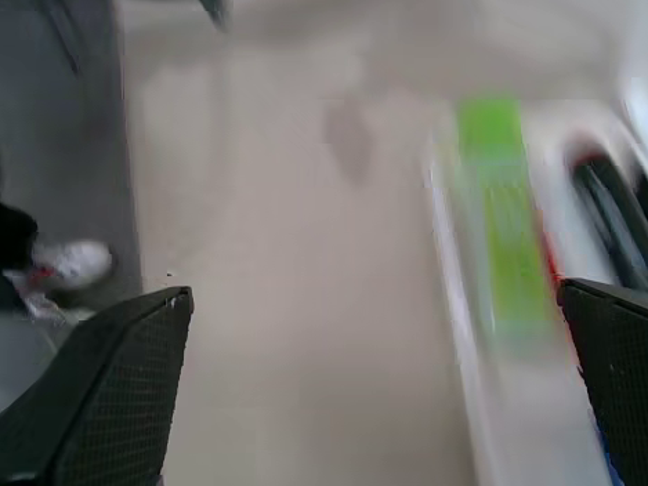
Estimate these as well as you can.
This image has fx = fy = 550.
Input: Estimate depth: the surface at (278,61). Tell me briefly.
Output: Roughly 339 mm.
Input: Can you tell how far the surface at (304,57) is from the camera? Tell me briefly.
Output: 337 mm.
Input: How far do you reckon the surface at (238,287) is from the surface at (147,425)? Tell me briefly.
Output: My estimate is 162 mm.
